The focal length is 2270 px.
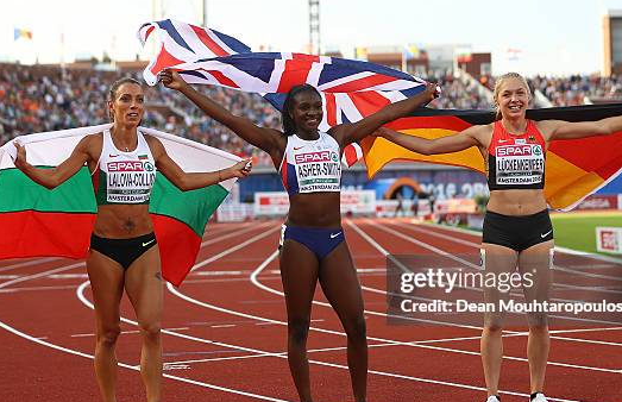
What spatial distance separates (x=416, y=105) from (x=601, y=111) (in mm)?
2026

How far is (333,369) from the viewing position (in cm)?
1806

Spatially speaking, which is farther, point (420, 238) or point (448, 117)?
point (420, 238)

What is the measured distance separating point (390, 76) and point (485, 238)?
203 cm

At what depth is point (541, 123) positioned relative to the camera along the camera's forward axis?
14.6m

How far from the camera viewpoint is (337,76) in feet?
51.4

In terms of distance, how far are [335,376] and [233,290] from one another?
55.7 ft

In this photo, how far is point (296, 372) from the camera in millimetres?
13613

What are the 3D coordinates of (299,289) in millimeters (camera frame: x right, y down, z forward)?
(-71, 530, 13576)

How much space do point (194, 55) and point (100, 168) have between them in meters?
3.08

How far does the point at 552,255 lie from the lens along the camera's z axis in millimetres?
14062

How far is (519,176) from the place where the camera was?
14.1 meters

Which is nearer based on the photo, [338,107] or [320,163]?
[320,163]

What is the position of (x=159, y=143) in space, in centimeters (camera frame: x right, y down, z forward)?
(-94, -36, 1407)

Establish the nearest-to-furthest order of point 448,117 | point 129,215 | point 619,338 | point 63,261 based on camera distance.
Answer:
point 129,215, point 448,117, point 619,338, point 63,261

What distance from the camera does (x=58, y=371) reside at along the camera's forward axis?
61.1 ft

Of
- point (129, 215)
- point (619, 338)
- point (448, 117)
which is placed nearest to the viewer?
point (129, 215)

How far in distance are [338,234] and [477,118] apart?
298 centimetres

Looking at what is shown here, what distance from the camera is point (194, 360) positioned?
19452mm

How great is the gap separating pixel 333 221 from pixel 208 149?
2258 millimetres

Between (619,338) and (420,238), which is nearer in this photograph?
(619,338)

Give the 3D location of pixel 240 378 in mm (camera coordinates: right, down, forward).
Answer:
(-533, 1350, 17246)

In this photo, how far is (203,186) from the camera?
46.7 feet
